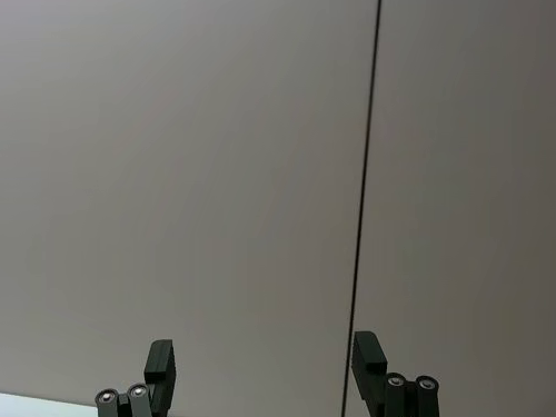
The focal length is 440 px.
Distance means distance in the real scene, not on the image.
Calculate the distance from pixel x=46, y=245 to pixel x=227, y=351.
25.8 cm
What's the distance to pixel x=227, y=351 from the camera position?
50.8 cm
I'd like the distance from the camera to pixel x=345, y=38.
46.6 cm
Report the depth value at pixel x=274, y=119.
48.1 cm
